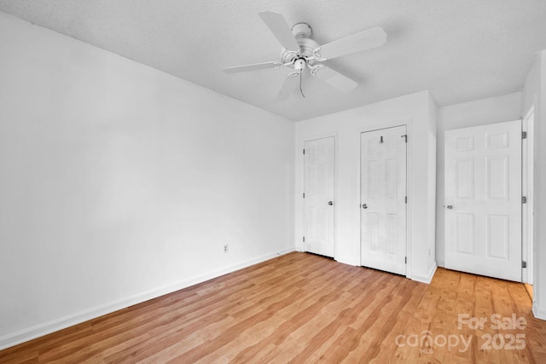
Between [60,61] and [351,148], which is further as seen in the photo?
[351,148]

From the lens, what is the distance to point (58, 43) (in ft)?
6.47

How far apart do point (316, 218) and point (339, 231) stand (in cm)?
50

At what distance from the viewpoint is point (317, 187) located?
414 cm

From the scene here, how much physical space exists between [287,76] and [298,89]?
0.92 metres

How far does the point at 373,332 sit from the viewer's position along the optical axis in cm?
194

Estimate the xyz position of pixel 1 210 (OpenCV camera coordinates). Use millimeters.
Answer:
(-2059, 220, 1722)

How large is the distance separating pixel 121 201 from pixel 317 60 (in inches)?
90.6

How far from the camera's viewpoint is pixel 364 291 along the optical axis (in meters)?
2.72

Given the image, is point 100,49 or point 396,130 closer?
point 100,49

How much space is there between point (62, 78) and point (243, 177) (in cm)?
222

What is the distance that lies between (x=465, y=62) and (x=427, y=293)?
2.54 metres

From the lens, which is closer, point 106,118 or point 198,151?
point 106,118

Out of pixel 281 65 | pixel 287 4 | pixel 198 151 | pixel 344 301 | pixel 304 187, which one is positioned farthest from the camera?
pixel 304 187

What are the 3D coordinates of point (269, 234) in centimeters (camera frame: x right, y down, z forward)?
(-7, 91, 390)

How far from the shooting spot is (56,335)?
73.7 inches

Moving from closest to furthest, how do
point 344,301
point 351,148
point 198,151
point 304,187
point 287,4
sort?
1. point 287,4
2. point 344,301
3. point 198,151
4. point 351,148
5. point 304,187

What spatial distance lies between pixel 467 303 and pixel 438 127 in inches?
97.8

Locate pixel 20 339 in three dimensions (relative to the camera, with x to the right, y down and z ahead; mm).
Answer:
(-1962, 1228, 1769)

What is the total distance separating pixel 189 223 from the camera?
9.31 feet

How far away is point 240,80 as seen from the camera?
278 centimetres

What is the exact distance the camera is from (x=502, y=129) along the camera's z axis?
3020 millimetres

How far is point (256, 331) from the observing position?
196cm
